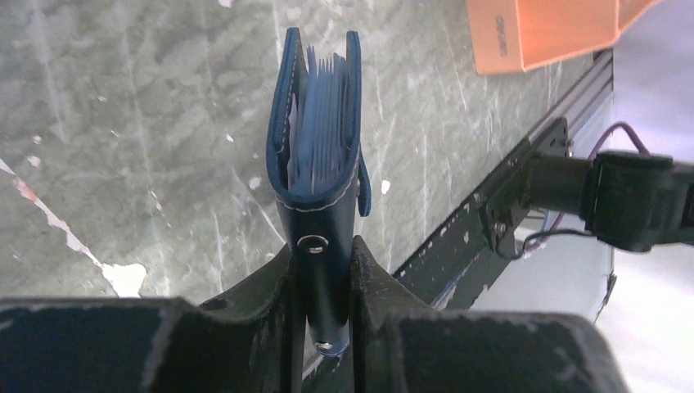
How far away does the card holder located at (317,155) sit from the point where this was shot (centimeters)? I'd estimate 7.9cm.
Tell me if the point at (611,146) is nearer to the camera than 100cm. Yes or no? yes
distance the card holder located at (317,155) and the point at (611,146)
Answer in centimeters. ~68.0cm
I need to know which of the point at (318,303) and the point at (633,70) is farther from the camera. The farther one is the point at (633,70).
